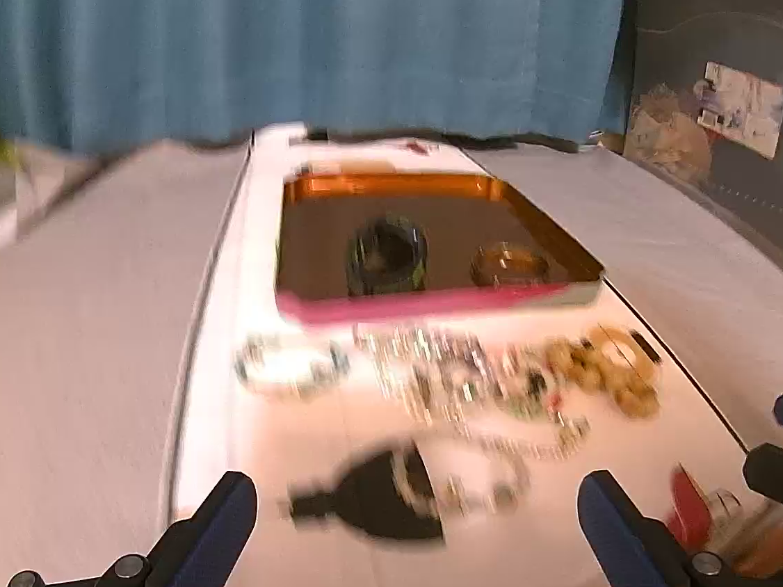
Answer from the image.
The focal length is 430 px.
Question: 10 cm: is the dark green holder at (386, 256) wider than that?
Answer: Nope.

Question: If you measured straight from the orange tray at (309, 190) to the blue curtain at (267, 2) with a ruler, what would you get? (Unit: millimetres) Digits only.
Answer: 349

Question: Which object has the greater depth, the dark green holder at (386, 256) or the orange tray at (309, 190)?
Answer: orange tray

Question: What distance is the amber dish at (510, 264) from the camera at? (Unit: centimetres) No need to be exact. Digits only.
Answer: 33

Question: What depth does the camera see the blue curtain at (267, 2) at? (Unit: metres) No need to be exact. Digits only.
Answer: 0.44

